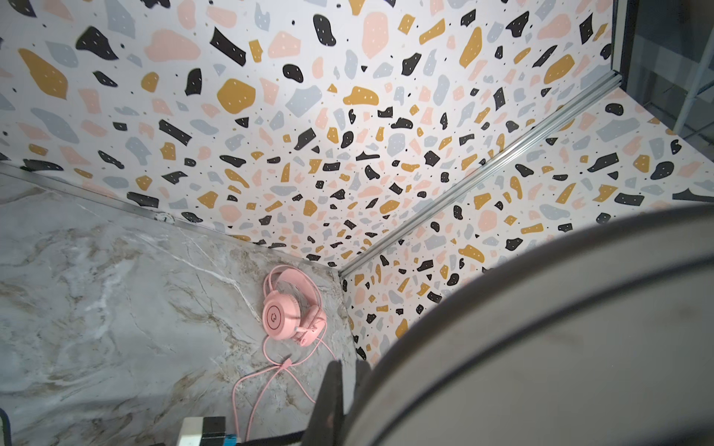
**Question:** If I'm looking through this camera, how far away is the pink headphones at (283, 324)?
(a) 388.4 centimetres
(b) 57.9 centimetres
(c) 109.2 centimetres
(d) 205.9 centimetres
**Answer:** b

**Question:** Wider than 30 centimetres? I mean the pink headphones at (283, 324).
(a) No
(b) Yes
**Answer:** a

